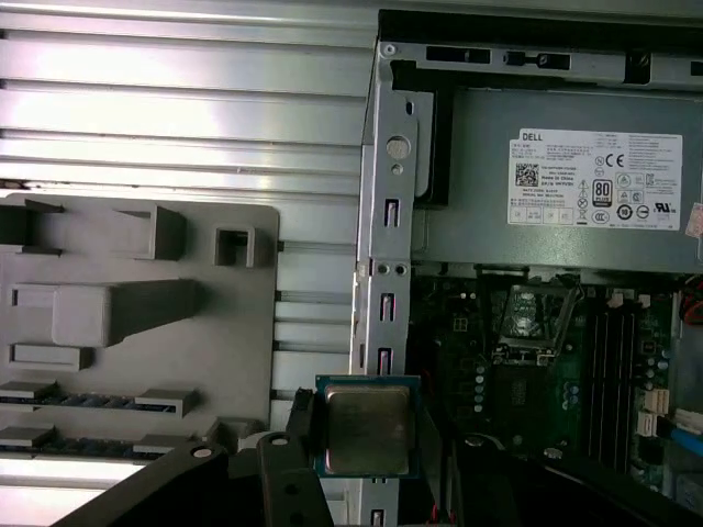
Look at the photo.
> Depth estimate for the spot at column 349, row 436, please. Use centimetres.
15
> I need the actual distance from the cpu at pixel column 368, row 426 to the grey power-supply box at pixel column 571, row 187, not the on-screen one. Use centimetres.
14
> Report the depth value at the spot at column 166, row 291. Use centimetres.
29
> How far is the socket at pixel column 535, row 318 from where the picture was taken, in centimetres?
32
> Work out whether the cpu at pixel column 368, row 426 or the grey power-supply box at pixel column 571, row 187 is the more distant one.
grey power-supply box
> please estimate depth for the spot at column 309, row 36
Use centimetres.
34
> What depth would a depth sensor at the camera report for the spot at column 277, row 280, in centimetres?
35
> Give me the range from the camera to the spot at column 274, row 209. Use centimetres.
34
